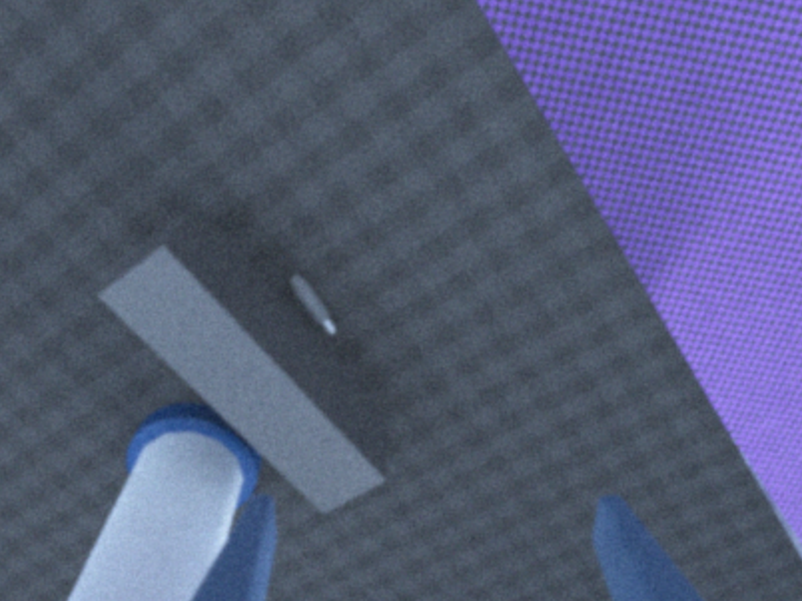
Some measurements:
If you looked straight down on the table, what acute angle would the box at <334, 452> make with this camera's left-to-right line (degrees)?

approx. 55°

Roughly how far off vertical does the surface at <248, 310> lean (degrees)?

approx. 0°

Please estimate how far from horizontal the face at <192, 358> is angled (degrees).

approx. 0°

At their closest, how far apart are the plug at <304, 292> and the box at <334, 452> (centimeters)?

approx. 0.9 cm

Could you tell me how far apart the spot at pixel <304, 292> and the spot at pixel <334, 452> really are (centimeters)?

approx. 9.7 cm

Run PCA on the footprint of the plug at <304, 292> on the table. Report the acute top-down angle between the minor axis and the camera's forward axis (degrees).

approx. 60°

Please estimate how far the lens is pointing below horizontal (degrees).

approx. 62°

